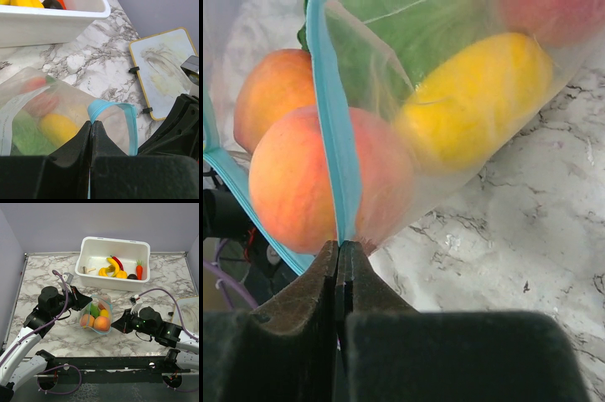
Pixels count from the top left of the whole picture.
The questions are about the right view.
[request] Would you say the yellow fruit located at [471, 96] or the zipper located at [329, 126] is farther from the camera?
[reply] The yellow fruit.
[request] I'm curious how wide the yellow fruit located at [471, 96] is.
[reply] 5.6 cm.
